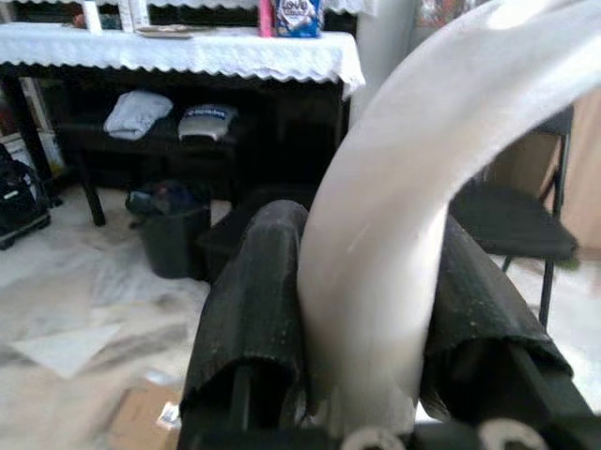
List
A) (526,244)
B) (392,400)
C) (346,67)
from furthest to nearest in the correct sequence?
(346,67), (526,244), (392,400)

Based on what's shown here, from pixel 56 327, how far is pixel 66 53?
0.851 m

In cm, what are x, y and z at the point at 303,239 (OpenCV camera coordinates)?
(0.0, 0.3, 6.2)

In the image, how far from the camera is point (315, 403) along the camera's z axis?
0.210 ft

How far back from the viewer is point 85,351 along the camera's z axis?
3.198 ft

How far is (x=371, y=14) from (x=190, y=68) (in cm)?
60.4

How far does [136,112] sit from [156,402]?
862 millimetres

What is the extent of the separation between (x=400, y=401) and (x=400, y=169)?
0.038 metres

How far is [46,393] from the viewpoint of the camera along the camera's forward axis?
2.905 ft

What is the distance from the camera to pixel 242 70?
1.132 m

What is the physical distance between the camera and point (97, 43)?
118.7cm

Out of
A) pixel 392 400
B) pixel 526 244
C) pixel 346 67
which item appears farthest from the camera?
pixel 346 67

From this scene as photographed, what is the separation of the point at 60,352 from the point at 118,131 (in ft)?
2.141

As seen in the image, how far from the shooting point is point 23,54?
49.18 inches

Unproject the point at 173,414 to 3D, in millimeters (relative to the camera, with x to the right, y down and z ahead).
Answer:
(-283, 433, 834)

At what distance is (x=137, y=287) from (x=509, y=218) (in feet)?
3.472

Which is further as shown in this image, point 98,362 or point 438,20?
point 438,20

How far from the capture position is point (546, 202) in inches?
40.71

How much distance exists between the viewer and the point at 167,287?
117.9 centimetres

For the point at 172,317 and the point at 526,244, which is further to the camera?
the point at 172,317

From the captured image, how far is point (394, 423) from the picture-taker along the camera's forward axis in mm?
63

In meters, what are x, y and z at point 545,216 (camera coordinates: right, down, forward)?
(0.589, -0.005, 0.920)
